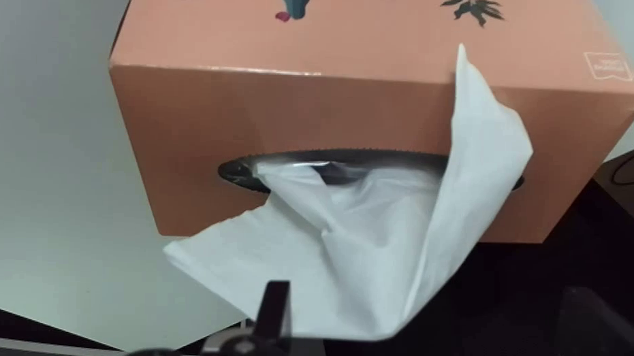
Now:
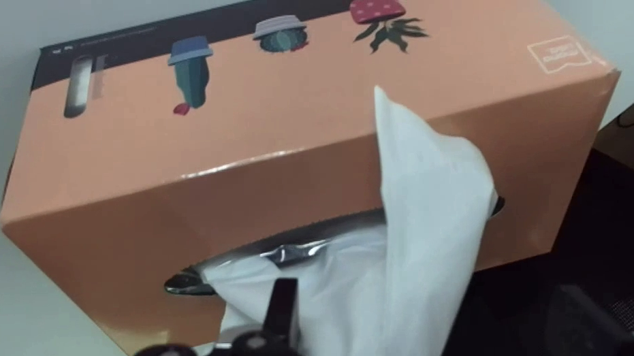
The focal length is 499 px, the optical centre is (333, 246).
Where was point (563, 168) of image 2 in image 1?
[580, 167]
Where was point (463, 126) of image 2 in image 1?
[515, 101]
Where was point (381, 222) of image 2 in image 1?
[419, 166]
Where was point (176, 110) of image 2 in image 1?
[277, 16]
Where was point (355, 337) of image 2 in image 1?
[384, 243]
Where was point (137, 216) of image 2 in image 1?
[224, 95]
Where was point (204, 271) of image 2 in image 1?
[257, 164]
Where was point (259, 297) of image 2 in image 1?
[302, 198]
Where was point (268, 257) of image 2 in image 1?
[316, 168]
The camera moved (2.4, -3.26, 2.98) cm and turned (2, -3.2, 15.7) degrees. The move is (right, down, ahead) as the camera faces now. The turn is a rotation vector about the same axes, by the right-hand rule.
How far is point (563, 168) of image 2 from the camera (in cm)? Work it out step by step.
In image 1: (580, 167)
Lens distortion: small
Without the rotation = (580, 167) rotated by (-2, 3.2, -15.7) degrees = (584, 114)
Disparity in y = 114 − 168 = -54 px
Pixels from centre = 114 − 246 = -132 px
Depth = (focal length × move down − pixels from centre × move ahead) / disparity = (499 × (-3.26) − (-132) × 2.98) / (-54) = (-1626.74 − (-393.36)) / (-54) = -1233.38 / (-54) = 22.8 cm
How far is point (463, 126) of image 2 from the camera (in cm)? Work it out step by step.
In image 1: (515, 101)
Lens distortion: small
Without the rotation = (515, 101) rotated by (-2, 3.2, -15.7) degrees = (500, 69)
Disparity in y = 69 − 126 = -57 px
Pixels from centre = 69 − 246 = -177 px
Depth = (focal length × move down − pixels from centre × move ahead) / disparity = (499 × (-3.26) − (-177) × 2.98) / (-57) = (-1626.74 − (-527.46)) / (-57) = -1099.28 / (-57) = 19.3 cm
